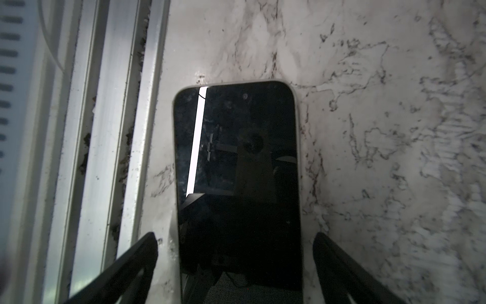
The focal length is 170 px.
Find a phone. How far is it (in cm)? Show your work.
Location: (235, 122)
Endpoints: (177, 195), (298, 191)
Size in the image = √((298 − 177)² + (195 − 191)²) = 121 px
Physical size ≈ 7.4 cm
Distance from the camera = focal length × physical size / size in the image = 170 × 7.4 / 121 = 10.4 cm
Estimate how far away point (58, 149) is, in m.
0.115
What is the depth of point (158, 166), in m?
0.110
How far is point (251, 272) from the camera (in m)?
0.101
